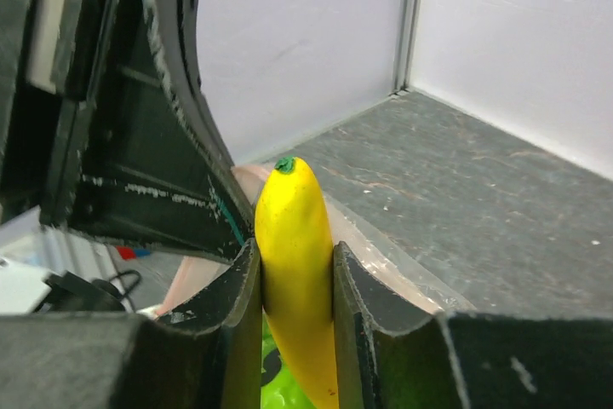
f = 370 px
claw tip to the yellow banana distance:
1.5in
